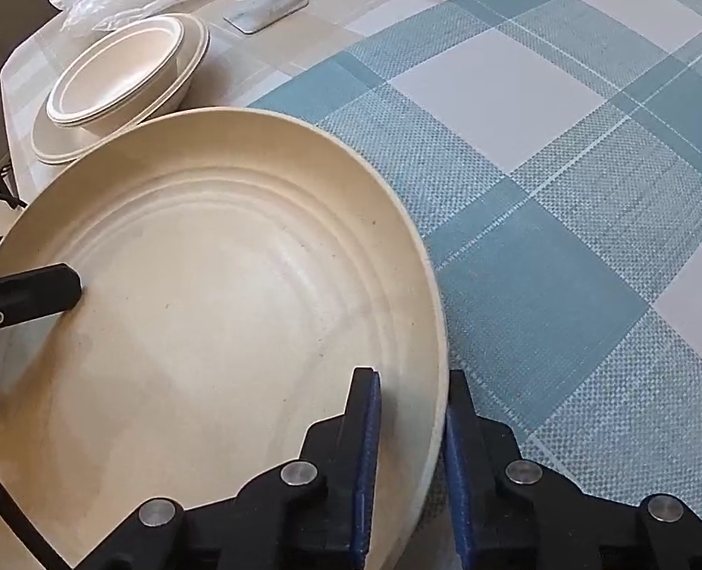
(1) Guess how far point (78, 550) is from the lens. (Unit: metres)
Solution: Looks like 0.123 m.
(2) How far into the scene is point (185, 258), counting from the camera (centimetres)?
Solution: Around 17.4 cm.
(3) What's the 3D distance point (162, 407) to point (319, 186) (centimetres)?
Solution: Around 9.6 cm, point to point.
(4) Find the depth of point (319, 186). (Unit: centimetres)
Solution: The camera is 15.2 cm from point (319, 186).
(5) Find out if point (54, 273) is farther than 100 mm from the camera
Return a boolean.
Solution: True
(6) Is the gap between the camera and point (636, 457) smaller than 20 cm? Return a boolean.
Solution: True
